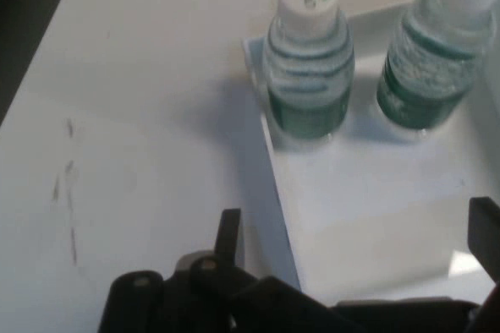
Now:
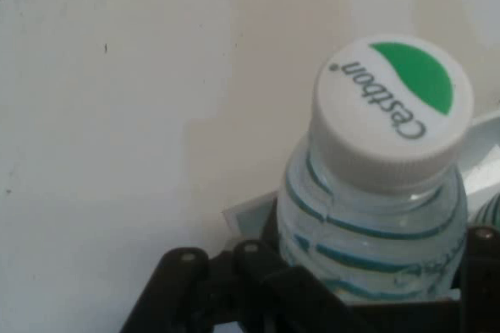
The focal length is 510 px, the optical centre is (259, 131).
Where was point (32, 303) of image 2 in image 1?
[120, 101]
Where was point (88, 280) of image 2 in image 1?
[154, 91]
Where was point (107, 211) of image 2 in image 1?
[168, 54]
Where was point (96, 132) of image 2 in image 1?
[164, 5]
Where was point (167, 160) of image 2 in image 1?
[208, 27]
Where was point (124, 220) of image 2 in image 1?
[178, 60]
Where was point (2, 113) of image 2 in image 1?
out of view
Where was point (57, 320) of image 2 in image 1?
[135, 111]
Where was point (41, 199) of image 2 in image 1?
[127, 42]
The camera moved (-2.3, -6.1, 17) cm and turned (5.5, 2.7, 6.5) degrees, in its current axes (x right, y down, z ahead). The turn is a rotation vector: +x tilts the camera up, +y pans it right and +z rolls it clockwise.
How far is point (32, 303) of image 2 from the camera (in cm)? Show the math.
In image 1: (120, 101)
Lens distortion: small
Without the rotation = (120, 101) rotated by (-5.5, -2.7, -6.5) degrees = (94, 167)
Disparity in y = 167 - 303 = -136 px
Pixels from centre = 167 - 131 = 36 px
Depth = (focal length · move down - pixels from centre · move ahead) / disparity = (510 · (-6.1) - 36 · 17) / (-136) = (-3111 - 612) / (-136) = -3723 / (-136) = 27.4 cm
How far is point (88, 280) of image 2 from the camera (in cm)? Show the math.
In image 1: (154, 91)
Lens distortion: small
Without the rotation = (154, 91) rotated by (-5.5, -2.7, -6.5) degrees = (128, 153)
Disparity in y = 153 - 280 = -127 px
Pixels from centre = 153 - 131 = 22 px
Depth = (focal length · move down - pixels from centre · move ahead) / disparity = (510 · (-6.1) - 22 · 17) / (-127) = (-3111 - 374) / (-127) = -3485 / (-127) = 27.4 cm
